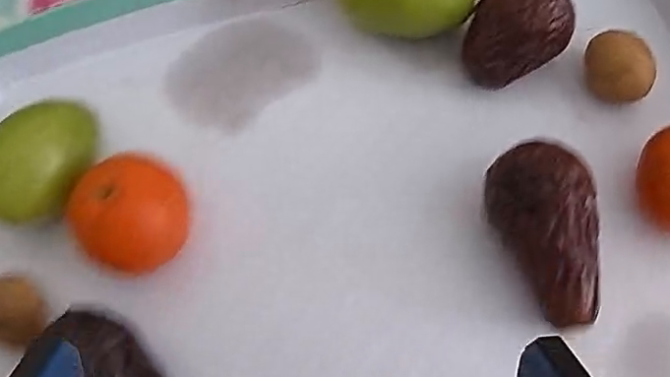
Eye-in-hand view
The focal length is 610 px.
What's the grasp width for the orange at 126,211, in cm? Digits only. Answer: 3.7
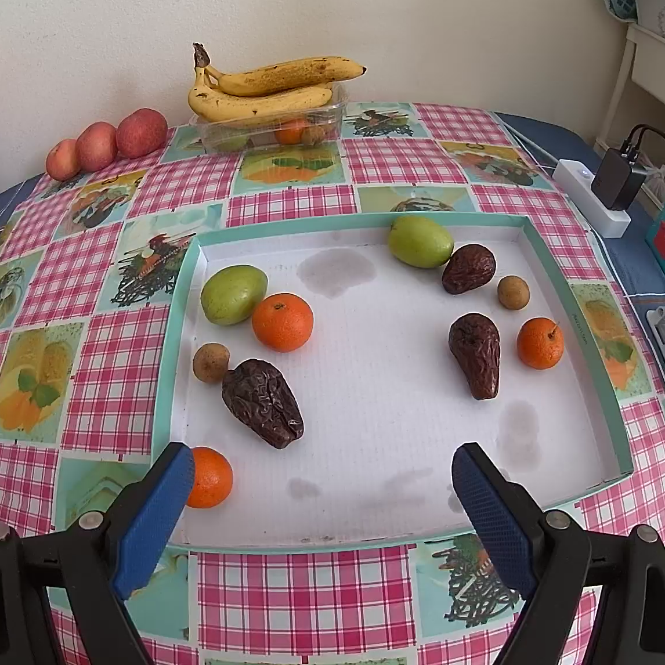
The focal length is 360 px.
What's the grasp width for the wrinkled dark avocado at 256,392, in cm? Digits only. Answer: 3.5
